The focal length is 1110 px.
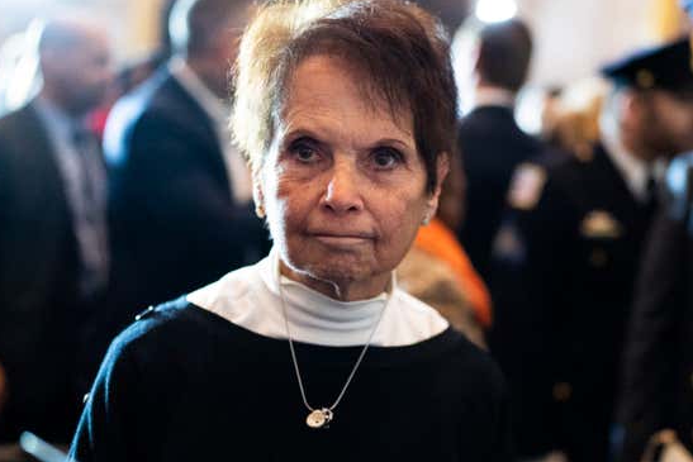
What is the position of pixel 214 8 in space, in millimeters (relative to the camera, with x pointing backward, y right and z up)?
(-3730, -442, 747)

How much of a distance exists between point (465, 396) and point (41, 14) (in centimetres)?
865

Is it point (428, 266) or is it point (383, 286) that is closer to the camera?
point (383, 286)

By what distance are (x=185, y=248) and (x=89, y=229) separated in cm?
91

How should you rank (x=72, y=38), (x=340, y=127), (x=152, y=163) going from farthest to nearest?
(x=72, y=38), (x=152, y=163), (x=340, y=127)

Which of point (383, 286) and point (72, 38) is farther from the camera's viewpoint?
point (72, 38)

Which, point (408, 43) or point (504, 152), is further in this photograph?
point (504, 152)

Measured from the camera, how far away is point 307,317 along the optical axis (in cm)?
169

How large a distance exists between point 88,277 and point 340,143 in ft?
8.19

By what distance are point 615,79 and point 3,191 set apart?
7.88 ft

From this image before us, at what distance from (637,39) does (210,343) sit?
939 centimetres

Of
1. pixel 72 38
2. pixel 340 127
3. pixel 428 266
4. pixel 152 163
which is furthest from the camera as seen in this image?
pixel 72 38

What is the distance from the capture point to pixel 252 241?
3.07 metres

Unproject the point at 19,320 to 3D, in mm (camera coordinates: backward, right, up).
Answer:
(-3686, -1085, -298)

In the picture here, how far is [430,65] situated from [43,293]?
94.1 inches

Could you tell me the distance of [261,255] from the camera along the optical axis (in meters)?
2.95

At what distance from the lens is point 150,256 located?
10.6ft

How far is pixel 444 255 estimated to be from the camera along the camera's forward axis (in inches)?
109

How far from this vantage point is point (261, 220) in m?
3.02

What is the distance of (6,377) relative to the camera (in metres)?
3.70

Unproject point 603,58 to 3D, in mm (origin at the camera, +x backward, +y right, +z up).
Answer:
(-10442, 2402, 1610)

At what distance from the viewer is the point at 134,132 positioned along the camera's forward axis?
132 inches

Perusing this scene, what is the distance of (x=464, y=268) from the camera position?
2836 millimetres
